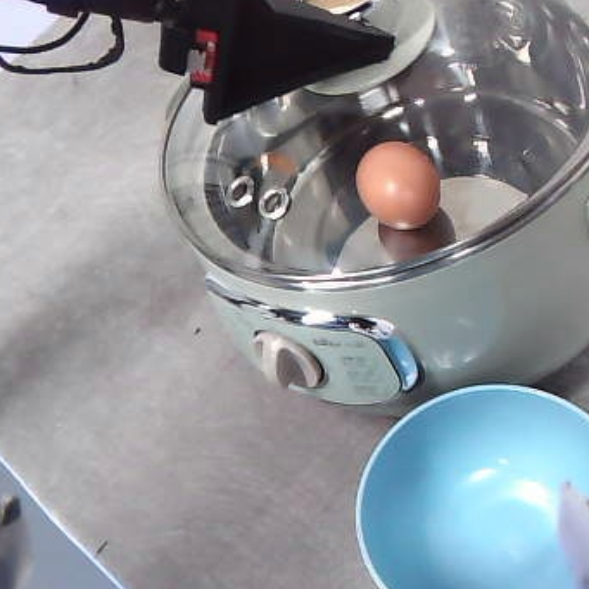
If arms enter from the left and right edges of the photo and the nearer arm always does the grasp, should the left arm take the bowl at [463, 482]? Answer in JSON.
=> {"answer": "no"}
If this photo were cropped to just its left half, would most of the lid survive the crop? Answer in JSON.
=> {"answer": "no"}
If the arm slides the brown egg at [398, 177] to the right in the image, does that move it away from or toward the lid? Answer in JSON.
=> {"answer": "toward"}
